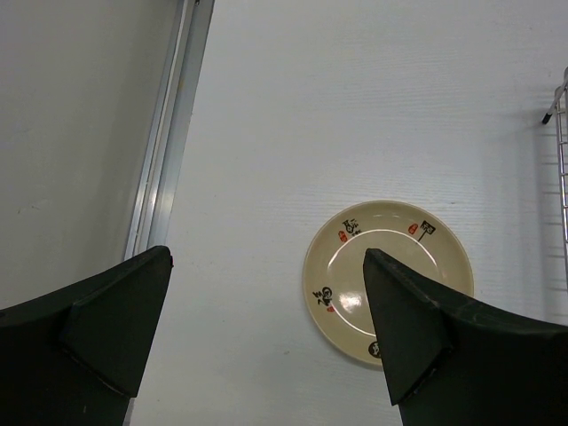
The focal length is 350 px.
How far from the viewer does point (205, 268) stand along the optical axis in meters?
0.381

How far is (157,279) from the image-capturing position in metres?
0.137

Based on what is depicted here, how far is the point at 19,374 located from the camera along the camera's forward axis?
6.6 cm

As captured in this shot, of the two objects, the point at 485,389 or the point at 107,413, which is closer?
the point at 485,389

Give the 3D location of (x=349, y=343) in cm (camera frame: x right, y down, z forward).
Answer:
(6.6, 11.7, 32.0)

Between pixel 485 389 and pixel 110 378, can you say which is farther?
pixel 110 378

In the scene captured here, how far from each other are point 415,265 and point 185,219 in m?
0.252

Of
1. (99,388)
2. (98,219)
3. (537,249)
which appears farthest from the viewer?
(98,219)

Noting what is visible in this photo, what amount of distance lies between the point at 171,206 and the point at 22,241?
0.150 metres

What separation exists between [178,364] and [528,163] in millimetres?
403

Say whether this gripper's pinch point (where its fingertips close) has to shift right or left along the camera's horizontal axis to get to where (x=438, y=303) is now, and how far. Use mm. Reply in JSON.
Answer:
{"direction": "right", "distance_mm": 45}

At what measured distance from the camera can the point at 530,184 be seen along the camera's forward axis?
1.081 feet

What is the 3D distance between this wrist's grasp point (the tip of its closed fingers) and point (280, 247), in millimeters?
219

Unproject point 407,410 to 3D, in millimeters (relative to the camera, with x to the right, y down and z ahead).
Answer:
(37, 55, 98)

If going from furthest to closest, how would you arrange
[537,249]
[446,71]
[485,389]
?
[446,71]
[537,249]
[485,389]

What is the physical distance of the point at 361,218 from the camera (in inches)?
13.64

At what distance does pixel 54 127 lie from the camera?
0.351m

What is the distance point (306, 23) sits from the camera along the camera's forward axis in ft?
1.439

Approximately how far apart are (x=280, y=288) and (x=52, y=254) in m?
0.238

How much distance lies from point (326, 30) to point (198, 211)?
273 millimetres

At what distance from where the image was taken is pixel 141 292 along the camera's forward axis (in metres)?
0.122

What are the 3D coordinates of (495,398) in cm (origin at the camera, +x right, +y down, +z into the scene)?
(3.9, 3.3, 6.2)

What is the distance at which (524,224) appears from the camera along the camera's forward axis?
321 millimetres

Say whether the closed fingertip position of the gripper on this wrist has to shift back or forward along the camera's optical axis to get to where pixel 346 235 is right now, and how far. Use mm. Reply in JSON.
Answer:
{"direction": "forward", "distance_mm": 200}

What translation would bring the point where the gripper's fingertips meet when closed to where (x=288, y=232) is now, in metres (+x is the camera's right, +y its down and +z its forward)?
(0.018, 0.001, 0.221)

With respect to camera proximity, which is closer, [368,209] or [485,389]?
[485,389]

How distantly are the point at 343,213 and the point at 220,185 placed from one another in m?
0.148
